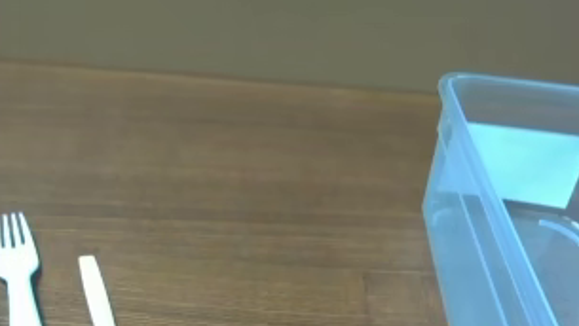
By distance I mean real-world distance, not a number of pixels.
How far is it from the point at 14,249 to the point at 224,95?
0.28m

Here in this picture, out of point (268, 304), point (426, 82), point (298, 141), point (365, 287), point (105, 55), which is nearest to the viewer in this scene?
point (268, 304)

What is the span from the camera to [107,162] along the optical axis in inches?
17.97

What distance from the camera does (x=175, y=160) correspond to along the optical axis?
473 mm

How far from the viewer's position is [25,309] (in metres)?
0.31

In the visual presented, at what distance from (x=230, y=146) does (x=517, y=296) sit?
0.30 m

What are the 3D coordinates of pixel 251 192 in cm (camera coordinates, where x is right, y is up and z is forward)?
(-2.9, -2.1, 44.8)

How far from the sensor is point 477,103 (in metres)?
0.43

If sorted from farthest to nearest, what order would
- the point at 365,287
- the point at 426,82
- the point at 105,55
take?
the point at 426,82, the point at 105,55, the point at 365,287

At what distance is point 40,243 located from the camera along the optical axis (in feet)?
1.20

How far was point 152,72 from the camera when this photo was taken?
60.7 cm

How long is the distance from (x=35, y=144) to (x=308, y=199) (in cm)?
21.7

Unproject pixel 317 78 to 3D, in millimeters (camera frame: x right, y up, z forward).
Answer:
(27, 85, 627)

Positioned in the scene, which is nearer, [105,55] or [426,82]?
[105,55]

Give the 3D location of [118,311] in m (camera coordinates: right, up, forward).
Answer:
(-0.094, -0.081, 0.329)

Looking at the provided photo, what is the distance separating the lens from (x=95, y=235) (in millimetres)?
380

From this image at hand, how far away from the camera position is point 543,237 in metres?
0.45

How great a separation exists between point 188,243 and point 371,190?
15.3cm

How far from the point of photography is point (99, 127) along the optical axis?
0.50 metres

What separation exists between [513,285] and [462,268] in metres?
0.11

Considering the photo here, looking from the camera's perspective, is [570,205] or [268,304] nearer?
[268,304]

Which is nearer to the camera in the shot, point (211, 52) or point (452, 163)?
point (452, 163)

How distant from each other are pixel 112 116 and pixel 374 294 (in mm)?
277
